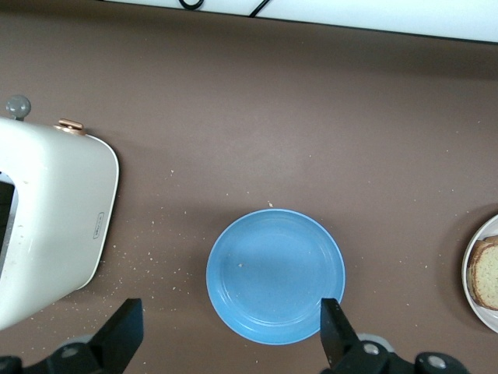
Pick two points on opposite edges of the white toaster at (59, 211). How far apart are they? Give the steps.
Physical span ≈ 22.8 cm
Edge pixels: (59, 121), (59, 298)
Apparent span = 298 - 121 = 177 px
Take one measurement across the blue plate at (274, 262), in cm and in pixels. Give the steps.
Physical span ≈ 19.6 cm
Edge pixels: (234, 330), (314, 221)
Apparent span = √((314 - 234)² + (330 - 221)²) = 135 px
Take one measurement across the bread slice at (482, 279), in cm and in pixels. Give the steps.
Physical span ≈ 9.4 cm
Edge pixels: (482, 241), (482, 306)
Apparent span = 306 - 241 = 65 px
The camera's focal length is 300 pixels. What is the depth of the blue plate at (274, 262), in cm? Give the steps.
Distance = focal length · physical span / apparent span = 300 · 19.6 / 135 = 43.6 cm
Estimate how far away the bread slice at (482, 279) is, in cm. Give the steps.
Distance = focal length · physical span / apparent span = 300 · 9.4 / 65 = 43.4 cm
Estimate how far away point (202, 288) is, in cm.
45.9
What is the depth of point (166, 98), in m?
0.447
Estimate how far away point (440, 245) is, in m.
0.449
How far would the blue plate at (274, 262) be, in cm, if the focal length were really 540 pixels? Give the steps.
Distance = focal length · physical span / apparent span = 540 · 19.6 / 135 = 78.4 cm
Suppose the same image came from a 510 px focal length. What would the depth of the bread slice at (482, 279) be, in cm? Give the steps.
Distance = focal length · physical span / apparent span = 510 · 9.4 / 65 = 73.8 cm
